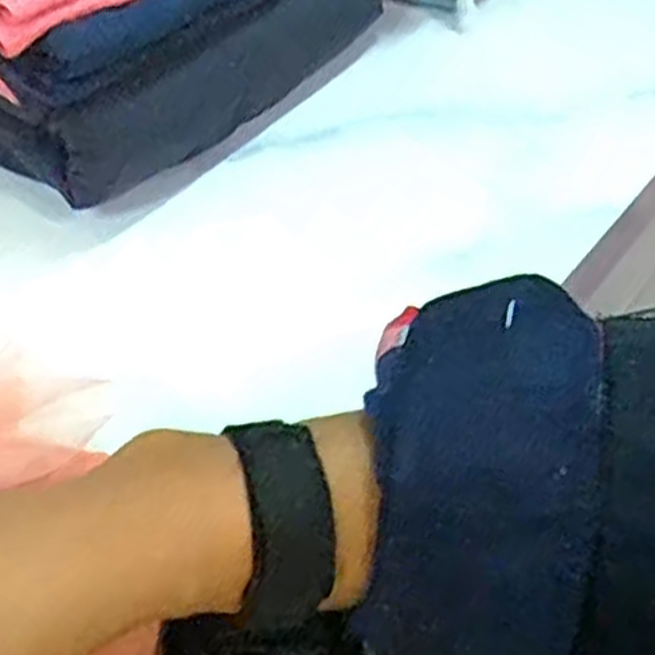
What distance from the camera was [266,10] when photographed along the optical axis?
58.7cm

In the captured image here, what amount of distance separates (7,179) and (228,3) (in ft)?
0.572

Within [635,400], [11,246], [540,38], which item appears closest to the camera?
[635,400]

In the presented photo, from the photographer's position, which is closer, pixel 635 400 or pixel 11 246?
pixel 635 400

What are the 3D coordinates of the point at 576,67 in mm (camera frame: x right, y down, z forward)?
(321, -334, 1174)

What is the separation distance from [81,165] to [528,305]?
31.5 cm

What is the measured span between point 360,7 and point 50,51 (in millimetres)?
255

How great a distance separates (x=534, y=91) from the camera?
3.977 ft

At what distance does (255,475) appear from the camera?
0.957ft

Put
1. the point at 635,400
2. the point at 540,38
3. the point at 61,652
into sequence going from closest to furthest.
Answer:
the point at 61,652
the point at 635,400
the point at 540,38

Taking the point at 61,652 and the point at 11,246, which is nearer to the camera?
the point at 61,652

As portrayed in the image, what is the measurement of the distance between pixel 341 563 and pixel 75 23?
0.332 m

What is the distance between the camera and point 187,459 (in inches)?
11.85

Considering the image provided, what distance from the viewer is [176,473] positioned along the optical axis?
0.973 feet

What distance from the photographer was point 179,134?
0.564m

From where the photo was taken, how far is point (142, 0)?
20.27 inches

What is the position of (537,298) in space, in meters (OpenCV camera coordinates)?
(0.070, -0.010, 0.312)

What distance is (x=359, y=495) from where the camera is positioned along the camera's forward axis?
29.3 cm

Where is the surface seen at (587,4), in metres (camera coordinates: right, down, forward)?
(0.305, -0.378, 1.061)

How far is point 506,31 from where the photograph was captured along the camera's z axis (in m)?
1.097

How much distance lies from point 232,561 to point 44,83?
0.315m

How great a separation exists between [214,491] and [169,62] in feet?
1.086
